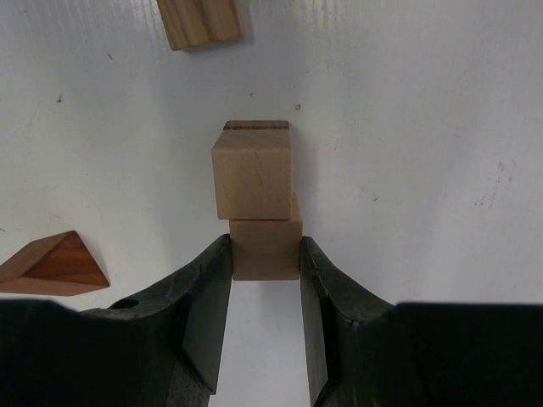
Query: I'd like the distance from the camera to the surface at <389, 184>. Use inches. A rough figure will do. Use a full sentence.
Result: The surface at <389, 184> is at a depth of 7 in.
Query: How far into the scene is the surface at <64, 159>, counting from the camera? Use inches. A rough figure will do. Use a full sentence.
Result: Seen from the camera, the surface at <64, 159> lies at a depth of 7 in.
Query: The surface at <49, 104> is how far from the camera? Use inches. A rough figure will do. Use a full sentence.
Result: Measured from the camera, the surface at <49, 104> is 6 in away.
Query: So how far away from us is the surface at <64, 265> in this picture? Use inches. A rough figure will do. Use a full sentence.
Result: Measured from the camera, the surface at <64, 265> is 7 in away.
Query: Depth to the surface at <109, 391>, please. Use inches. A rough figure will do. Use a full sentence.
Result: Along the camera's viewing axis, the surface at <109, 391> is 2 in out.
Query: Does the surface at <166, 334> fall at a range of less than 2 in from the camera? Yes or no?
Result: no
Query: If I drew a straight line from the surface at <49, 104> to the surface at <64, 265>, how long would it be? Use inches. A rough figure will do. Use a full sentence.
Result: The Euclidean distance from the surface at <49, 104> to the surface at <64, 265> measures 3 in.
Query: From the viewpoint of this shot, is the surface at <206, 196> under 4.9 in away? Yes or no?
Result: no
